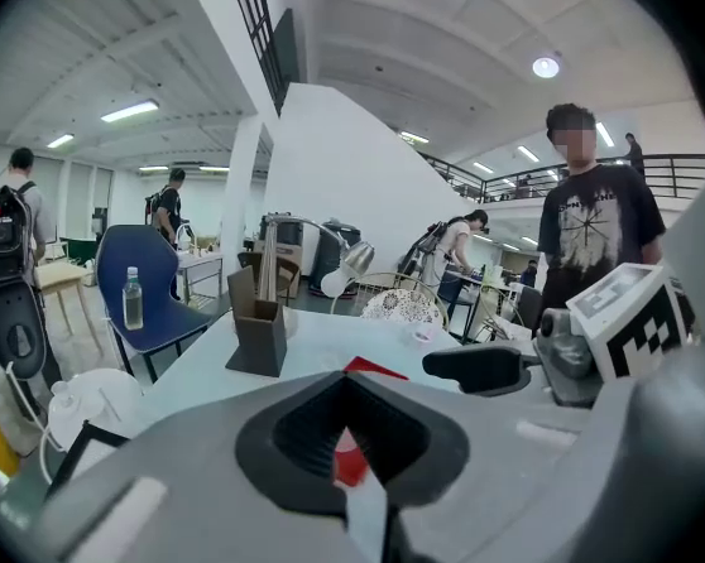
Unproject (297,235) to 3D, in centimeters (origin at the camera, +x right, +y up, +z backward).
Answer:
(-71.6, 60.5, -238.6)

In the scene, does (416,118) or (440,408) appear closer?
(440,408)

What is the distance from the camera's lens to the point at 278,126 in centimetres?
248.2

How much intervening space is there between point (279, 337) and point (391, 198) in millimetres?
3228

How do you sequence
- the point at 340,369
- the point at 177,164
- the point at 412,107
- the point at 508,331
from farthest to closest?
the point at 412,107 > the point at 177,164 > the point at 508,331 > the point at 340,369

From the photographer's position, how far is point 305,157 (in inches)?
105.13

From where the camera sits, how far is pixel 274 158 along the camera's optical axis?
2604 millimetres

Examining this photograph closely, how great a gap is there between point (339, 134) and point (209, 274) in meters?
2.868

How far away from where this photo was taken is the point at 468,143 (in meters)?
4.708

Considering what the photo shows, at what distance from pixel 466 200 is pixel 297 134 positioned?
15.147 feet

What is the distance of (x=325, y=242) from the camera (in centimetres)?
245.2

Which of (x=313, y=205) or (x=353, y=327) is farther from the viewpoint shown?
(x=313, y=205)

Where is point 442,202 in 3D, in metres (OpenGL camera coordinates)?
(1.691, 1.457, -3.226)

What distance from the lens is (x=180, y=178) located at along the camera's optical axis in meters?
1.446

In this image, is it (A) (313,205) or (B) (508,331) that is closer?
(B) (508,331)

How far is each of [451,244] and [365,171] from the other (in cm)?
196.5

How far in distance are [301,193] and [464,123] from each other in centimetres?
528.2

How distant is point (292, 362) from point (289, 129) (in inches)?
140.75

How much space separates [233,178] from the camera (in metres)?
1.894

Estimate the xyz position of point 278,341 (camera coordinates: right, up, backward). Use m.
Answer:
(-0.115, -0.095, -0.278)

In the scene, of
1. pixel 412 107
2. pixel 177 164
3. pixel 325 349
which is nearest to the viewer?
pixel 325 349

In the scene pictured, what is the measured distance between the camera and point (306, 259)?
9.811ft

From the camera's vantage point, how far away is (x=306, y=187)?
2.776 metres
